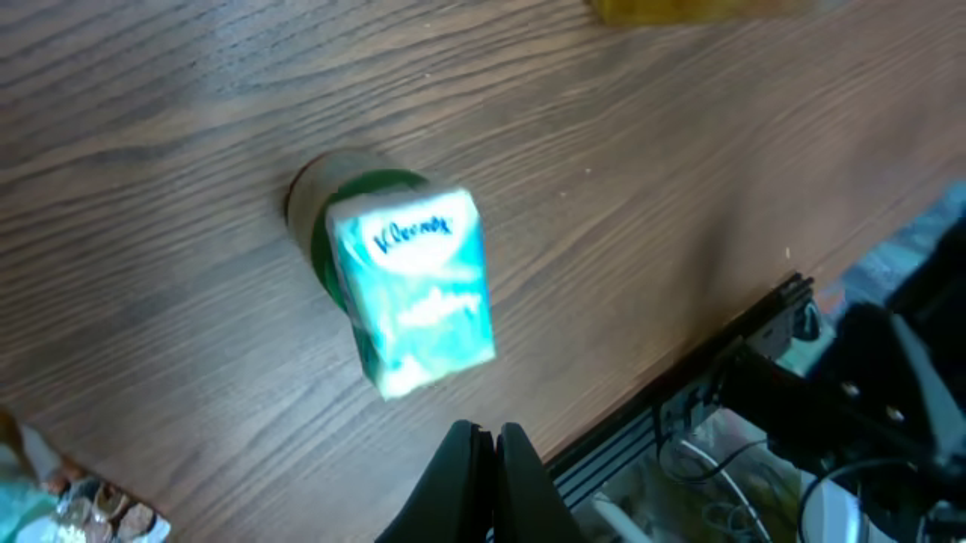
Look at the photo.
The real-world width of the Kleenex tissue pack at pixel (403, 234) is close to 0.053 m.
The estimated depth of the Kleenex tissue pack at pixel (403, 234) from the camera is 0.169 m.
